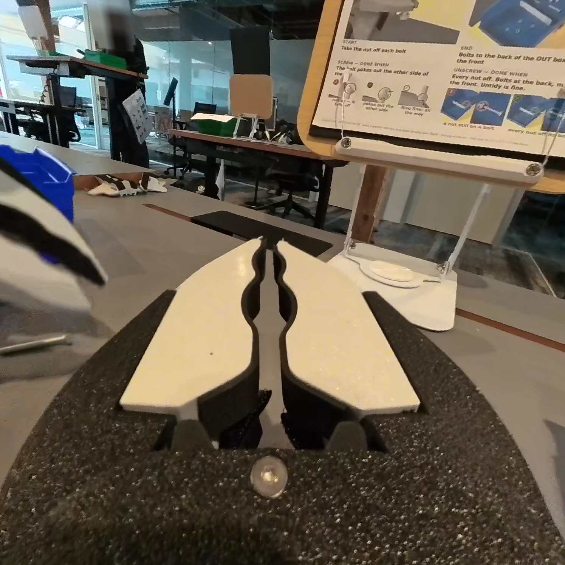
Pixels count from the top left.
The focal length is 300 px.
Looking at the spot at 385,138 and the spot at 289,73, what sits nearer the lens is the spot at 385,138.
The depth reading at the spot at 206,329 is 0.08 m.
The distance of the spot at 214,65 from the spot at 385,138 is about 4.93 m.
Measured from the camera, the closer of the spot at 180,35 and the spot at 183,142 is the spot at 183,142.
